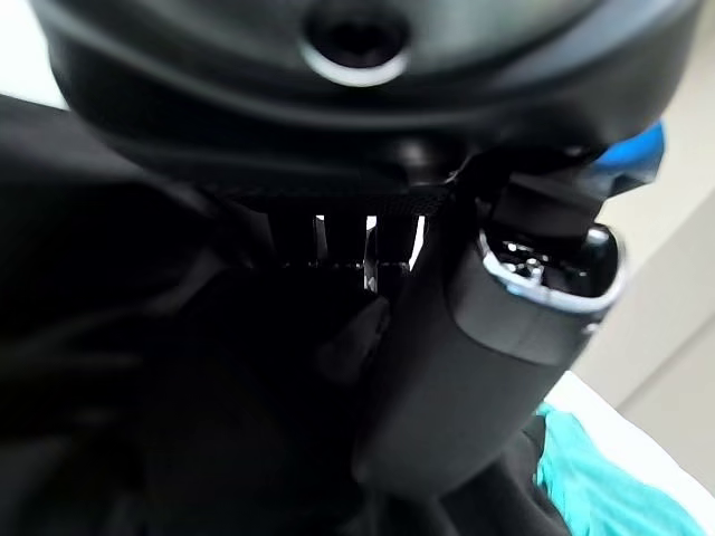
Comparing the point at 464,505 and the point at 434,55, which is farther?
the point at 464,505

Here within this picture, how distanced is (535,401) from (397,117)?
5.6 centimetres

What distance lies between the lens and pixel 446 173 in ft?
0.22

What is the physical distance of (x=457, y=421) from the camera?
0.07 metres

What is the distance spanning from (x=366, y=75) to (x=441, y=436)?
74 mm

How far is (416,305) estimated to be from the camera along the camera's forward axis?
7.0cm

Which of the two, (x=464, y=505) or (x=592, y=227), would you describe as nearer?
(x=592, y=227)

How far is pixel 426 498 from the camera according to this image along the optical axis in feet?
0.29

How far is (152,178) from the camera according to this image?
151mm

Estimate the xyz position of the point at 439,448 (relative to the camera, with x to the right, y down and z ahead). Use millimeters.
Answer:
(15, 39, 79)

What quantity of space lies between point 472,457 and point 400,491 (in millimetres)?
22

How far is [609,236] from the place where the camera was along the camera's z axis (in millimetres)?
62

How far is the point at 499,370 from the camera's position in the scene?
6.1 cm

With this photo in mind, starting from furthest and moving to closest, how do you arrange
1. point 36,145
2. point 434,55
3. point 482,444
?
point 36,145 > point 482,444 > point 434,55

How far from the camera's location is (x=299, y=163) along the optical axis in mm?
64

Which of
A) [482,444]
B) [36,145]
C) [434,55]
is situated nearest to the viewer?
[434,55]

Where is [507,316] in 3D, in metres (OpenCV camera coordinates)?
(0.021, 0.006, 0.054)

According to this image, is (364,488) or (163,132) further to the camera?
(364,488)

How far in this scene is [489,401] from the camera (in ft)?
0.22

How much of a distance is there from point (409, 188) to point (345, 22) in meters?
0.03

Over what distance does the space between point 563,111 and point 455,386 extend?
5.1 centimetres

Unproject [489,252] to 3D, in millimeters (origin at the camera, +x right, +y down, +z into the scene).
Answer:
(19, -5, 57)

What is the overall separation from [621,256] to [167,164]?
84 millimetres
